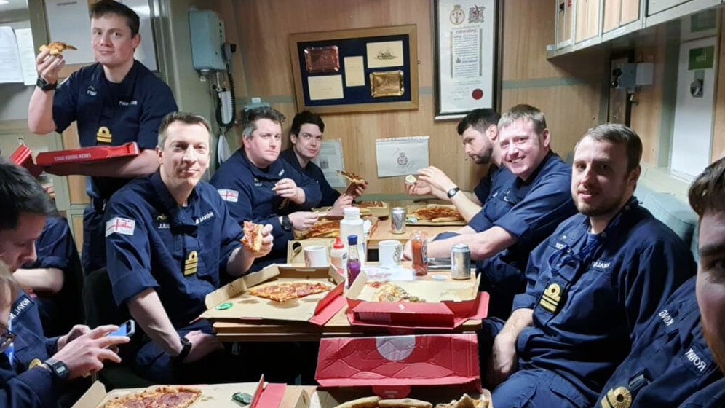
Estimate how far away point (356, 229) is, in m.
2.602
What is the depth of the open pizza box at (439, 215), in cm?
336.1
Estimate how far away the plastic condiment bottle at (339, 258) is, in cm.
236.1
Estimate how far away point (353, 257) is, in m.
2.277
